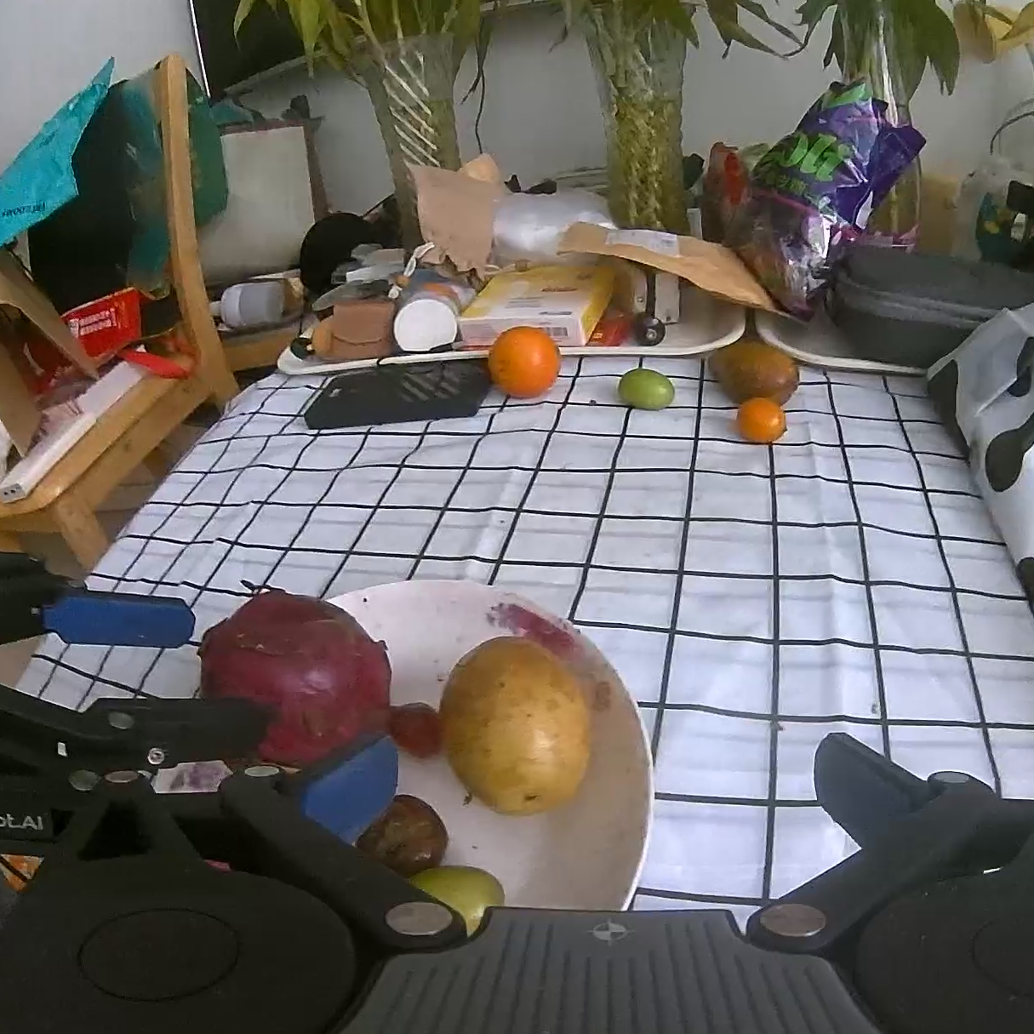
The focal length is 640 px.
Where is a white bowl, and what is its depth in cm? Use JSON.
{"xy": [580, 853], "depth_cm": 20.3}
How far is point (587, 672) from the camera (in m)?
0.240
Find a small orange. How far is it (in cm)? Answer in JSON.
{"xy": [523, 357], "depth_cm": 41.7}
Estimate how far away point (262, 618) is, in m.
0.201
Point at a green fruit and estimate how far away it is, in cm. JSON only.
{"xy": [642, 388], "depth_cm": 40.9}
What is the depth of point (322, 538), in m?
0.356
